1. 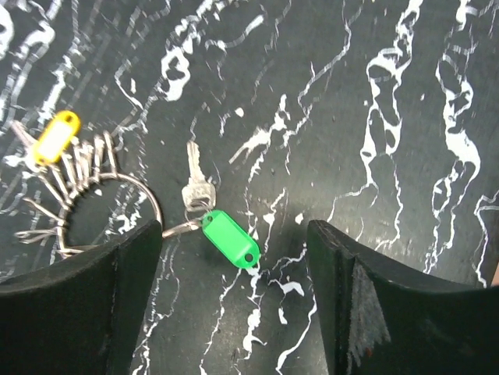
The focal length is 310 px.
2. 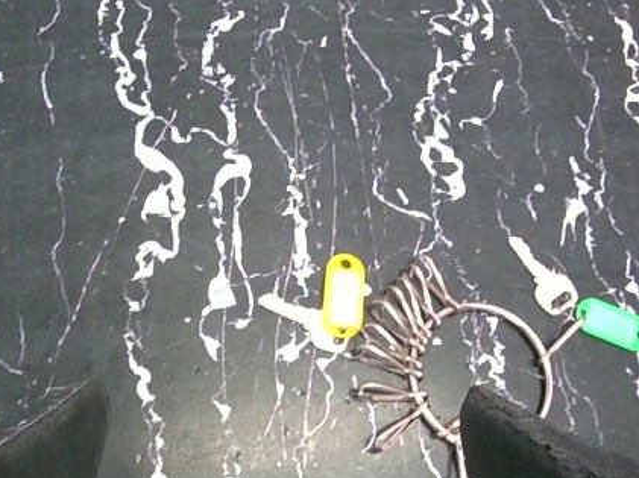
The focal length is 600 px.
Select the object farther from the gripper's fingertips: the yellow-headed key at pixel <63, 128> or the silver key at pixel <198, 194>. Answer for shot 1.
yellow-headed key
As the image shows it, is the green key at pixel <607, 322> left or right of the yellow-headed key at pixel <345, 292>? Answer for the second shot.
right
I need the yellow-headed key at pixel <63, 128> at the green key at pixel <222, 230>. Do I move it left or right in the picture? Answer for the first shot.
right
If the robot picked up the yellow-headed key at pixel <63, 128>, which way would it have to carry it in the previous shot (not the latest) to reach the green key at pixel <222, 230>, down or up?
down
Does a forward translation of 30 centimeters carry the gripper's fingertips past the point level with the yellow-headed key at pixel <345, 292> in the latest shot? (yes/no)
yes
